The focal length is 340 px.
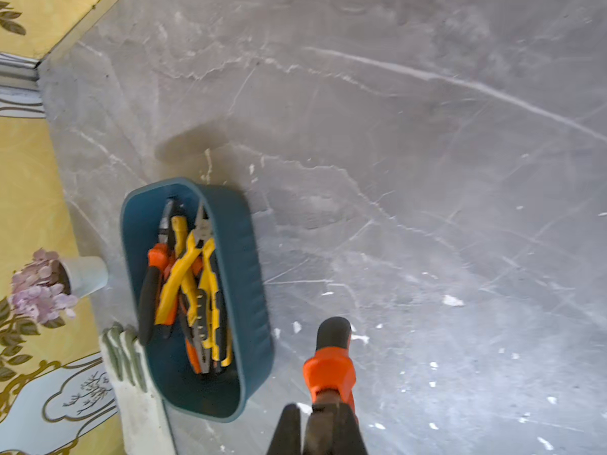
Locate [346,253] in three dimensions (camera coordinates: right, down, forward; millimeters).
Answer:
(42, 24, 329)

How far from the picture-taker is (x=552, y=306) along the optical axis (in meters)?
0.245

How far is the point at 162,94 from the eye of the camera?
1.439 ft

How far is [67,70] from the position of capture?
557 millimetres

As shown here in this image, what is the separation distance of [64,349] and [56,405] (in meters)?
0.086

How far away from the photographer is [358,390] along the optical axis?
0.343 metres

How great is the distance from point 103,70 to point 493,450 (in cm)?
63.0

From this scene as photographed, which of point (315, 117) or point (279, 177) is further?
point (279, 177)

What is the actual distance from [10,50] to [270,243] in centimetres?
54.2

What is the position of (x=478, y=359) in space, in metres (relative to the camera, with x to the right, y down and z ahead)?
(0.143, 0.101, 0.277)

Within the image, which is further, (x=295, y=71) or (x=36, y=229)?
(x=36, y=229)

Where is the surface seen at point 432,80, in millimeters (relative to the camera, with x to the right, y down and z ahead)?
(102, -107, 268)

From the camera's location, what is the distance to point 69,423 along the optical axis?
24.05 inches

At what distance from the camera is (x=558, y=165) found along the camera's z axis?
0.759ft

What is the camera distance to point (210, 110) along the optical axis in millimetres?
398

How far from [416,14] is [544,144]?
5.21 inches

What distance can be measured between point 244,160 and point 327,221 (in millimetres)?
118

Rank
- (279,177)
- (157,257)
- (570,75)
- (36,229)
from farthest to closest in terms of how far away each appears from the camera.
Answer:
1. (36,229)
2. (157,257)
3. (279,177)
4. (570,75)

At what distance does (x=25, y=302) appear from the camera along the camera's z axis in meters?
0.478

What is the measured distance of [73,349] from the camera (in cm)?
62.5

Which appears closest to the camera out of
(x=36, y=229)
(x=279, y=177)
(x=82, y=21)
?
(x=279, y=177)

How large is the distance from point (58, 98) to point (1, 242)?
238 mm

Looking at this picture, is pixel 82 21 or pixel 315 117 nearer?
pixel 315 117
